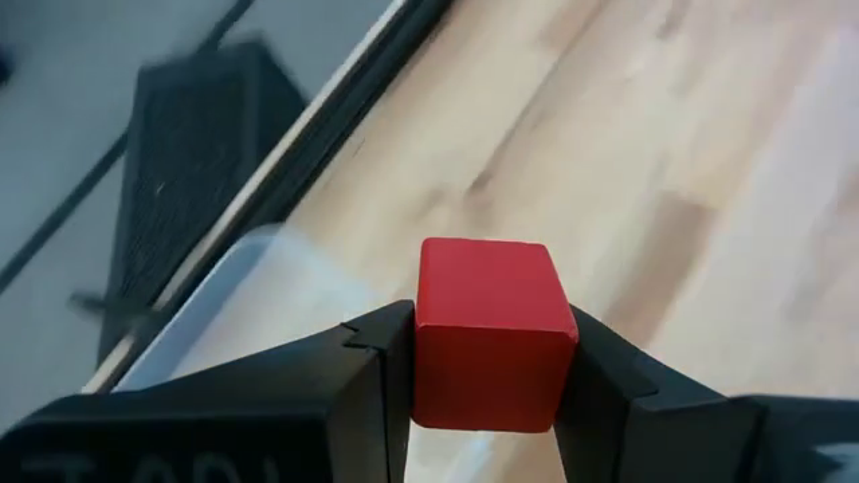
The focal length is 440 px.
how long is the red cube
Answer: 4.3 centimetres
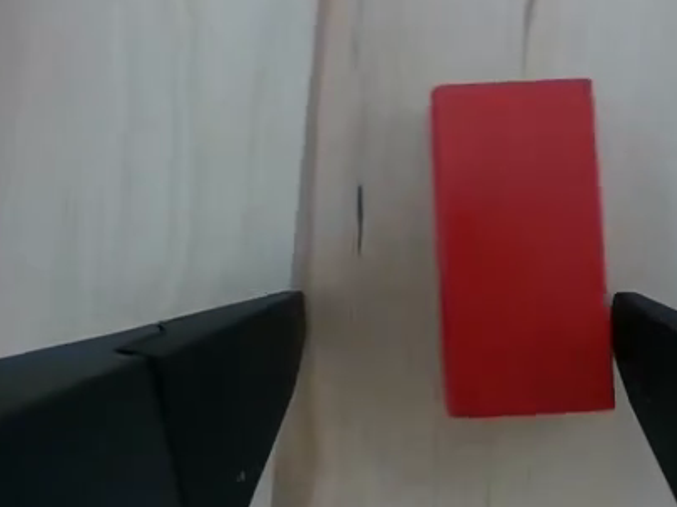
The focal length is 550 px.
how long is the red bar block
Answer: 5.7 centimetres
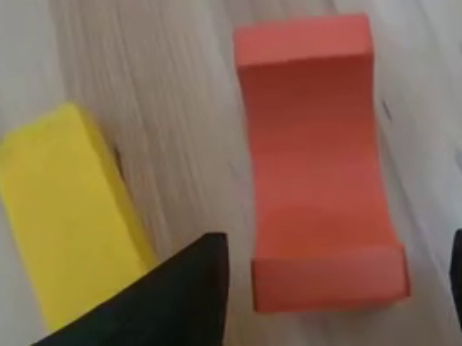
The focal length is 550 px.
how long is the orange block @ (314, 159)
Answer: 6.3 centimetres
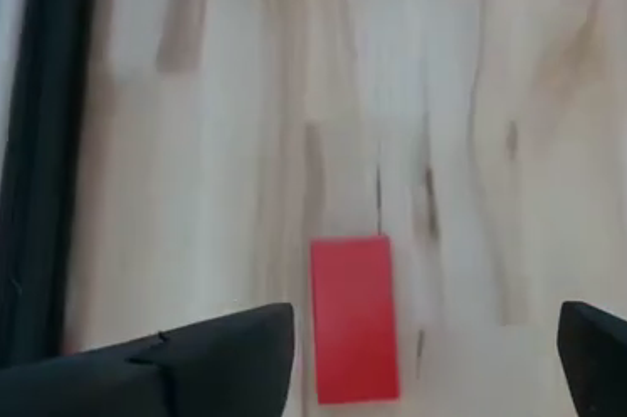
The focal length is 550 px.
how long is the small red block
Answer: 5.8 centimetres
